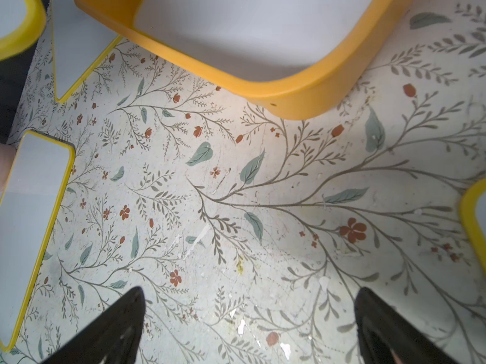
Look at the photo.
1. What depth does the camera see the point at (303, 160) at? No need to be exact.
167mm
2. What depth does the camera see the storage box at (303, 91) at? No need to be exact.
103mm
3. What depth does the camera see the point at (130, 74) at? No need to be exact.
299mm
4. What depth does the camera see the point at (403, 31) at? No need to be exact.
147mm
5. What depth does the camera see the point at (345, 113) at? No need to be exact.
157mm
6. What depth does the camera see the point at (190, 129) at? No need to be exact.
229mm
